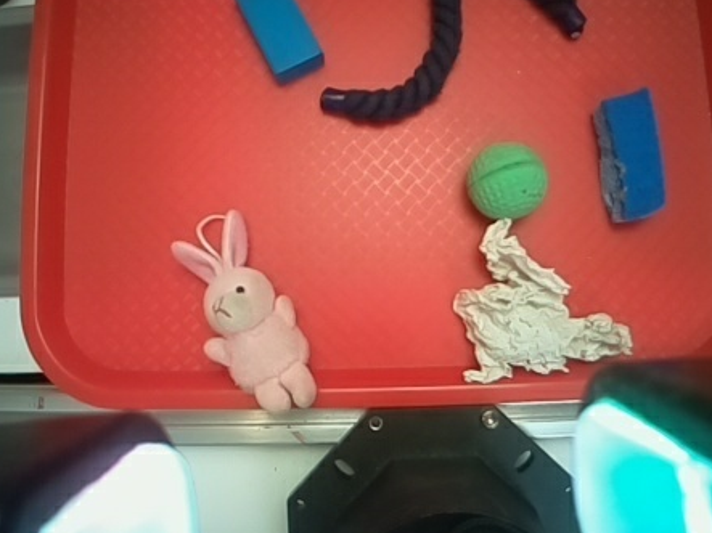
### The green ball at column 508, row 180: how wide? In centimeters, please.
4.1 centimeters

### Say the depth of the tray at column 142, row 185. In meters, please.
0.286 meters

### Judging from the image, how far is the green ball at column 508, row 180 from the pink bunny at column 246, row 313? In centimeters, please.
14.2 centimeters

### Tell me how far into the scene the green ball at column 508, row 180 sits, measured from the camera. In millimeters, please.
260 millimeters

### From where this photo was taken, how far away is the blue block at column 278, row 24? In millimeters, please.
285 millimeters

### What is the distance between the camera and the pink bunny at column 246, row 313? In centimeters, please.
25.0 centimeters

